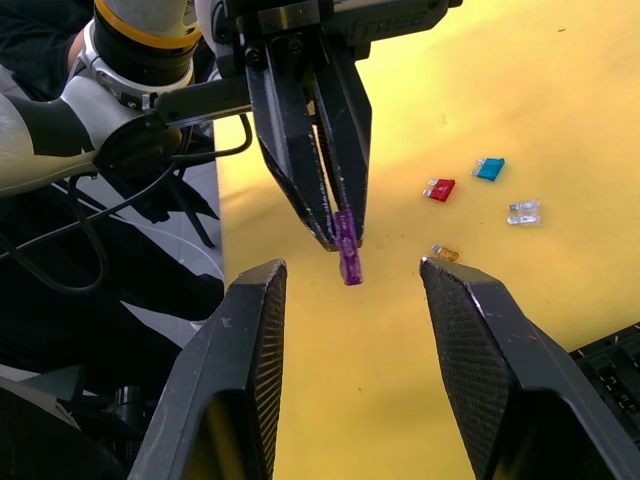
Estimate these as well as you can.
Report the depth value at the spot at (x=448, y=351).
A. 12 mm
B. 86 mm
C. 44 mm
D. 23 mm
B. 86 mm
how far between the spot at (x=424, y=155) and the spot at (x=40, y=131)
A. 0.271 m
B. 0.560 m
A. 0.271 m
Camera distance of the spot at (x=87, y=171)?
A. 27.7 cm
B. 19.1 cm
A. 27.7 cm
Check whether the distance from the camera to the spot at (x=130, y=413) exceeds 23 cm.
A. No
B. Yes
B. Yes
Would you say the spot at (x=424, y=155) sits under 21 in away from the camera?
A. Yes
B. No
A. Yes
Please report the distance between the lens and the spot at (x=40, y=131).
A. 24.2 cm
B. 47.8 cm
A. 24.2 cm
